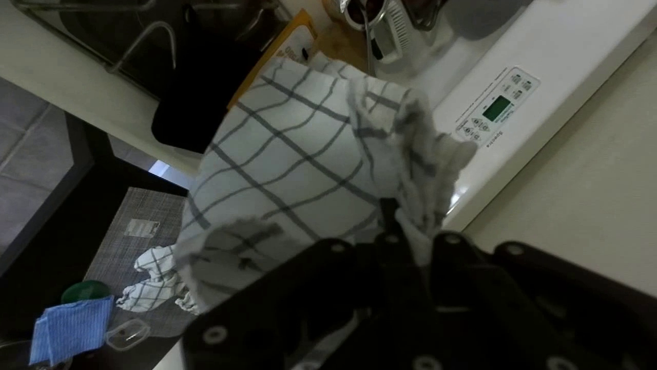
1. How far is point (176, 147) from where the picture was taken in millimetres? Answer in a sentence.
I'd say 566 mm.
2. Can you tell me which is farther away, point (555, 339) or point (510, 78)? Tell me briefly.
Farther: point (510, 78)
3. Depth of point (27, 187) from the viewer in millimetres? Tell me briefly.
1370 mm or so.
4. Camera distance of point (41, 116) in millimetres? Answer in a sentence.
Point (41, 116) sits about 1253 mm away.
